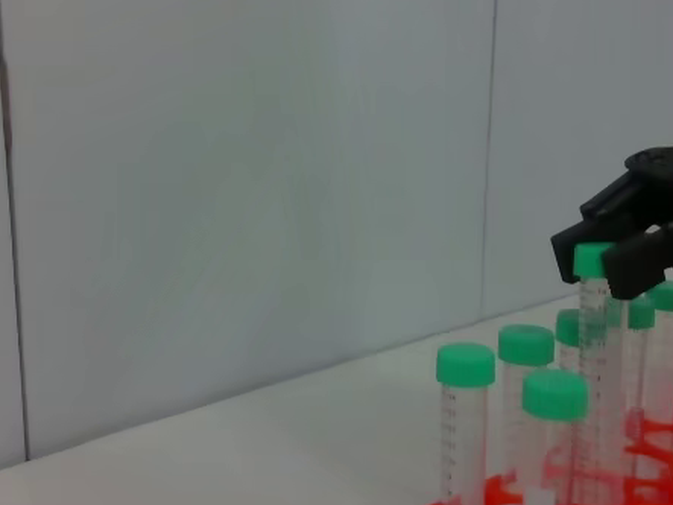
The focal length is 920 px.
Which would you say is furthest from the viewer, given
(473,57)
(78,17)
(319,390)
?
(473,57)

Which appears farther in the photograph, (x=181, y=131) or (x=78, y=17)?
(x=181, y=131)

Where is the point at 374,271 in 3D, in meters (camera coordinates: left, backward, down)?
(-0.028, -0.688, 0.014)

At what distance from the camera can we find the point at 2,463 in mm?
523

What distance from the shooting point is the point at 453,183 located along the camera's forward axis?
2.373 feet

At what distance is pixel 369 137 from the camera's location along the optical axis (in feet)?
2.15

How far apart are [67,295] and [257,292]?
0.14 metres

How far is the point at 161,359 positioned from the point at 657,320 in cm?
29.6

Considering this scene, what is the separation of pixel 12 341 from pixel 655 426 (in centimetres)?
33.8

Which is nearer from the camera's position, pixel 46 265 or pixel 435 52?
pixel 46 265

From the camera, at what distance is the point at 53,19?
1.611 feet

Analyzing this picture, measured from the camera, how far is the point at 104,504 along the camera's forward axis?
0.47m

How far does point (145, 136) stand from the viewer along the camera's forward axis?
1.777 ft

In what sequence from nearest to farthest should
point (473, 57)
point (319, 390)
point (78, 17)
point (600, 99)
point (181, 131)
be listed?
point (78, 17) → point (181, 131) → point (319, 390) → point (473, 57) → point (600, 99)

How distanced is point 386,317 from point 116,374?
0.23 m

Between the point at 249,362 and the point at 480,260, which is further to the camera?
the point at 480,260

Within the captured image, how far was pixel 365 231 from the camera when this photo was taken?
26.52 inches

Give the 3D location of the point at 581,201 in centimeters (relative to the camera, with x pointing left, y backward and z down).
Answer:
(-21.4, -83.4, -4.5)

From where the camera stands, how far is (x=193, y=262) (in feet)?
1.91

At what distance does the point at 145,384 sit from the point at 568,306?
40.8cm

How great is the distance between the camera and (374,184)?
67.0cm

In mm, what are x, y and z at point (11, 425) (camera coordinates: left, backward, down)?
(186, -523, 99)

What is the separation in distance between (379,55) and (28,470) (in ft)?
1.17
